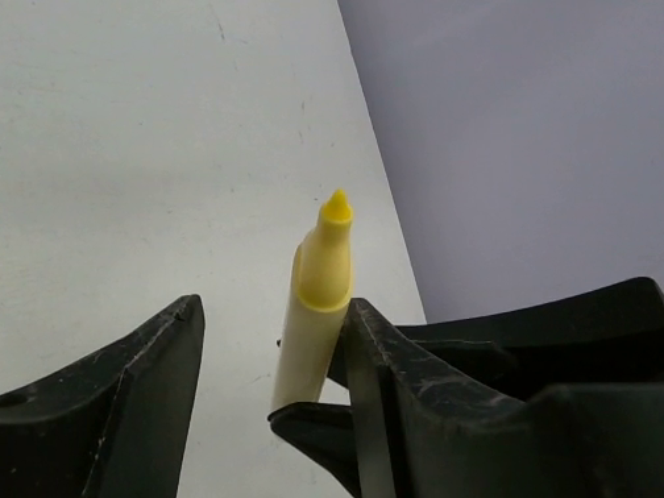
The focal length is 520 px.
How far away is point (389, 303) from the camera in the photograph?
0.63 m

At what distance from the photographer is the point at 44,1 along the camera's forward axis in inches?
12.74

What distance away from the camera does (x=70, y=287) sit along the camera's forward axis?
0.973 ft

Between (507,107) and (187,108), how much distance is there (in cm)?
44.1

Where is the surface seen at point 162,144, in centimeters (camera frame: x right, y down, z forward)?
(-12.8, -7.9, 38.3)

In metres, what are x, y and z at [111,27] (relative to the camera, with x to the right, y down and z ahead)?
(-0.162, -0.164, 0.367)

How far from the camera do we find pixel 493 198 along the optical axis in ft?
2.32

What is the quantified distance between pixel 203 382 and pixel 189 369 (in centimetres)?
25.1

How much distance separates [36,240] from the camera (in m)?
0.28

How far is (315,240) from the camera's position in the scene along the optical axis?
0.12 meters

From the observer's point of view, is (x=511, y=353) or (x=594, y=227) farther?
(x=594, y=227)

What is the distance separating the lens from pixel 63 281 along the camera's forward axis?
0.963 ft

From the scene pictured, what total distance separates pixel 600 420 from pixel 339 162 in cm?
58.5

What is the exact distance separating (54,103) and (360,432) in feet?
0.98

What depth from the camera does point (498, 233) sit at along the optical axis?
71.0cm

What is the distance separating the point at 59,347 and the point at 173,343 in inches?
8.33

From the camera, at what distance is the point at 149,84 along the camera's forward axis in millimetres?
386

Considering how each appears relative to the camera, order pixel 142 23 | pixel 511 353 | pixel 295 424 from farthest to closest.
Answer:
pixel 142 23, pixel 511 353, pixel 295 424

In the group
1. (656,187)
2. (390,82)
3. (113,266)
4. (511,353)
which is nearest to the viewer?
(511,353)

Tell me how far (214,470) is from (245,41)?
1.286 ft

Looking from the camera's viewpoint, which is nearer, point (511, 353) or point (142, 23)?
point (511, 353)

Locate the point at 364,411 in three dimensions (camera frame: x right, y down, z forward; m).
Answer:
(0.007, 0.035, 0.111)

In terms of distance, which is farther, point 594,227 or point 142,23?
point 594,227
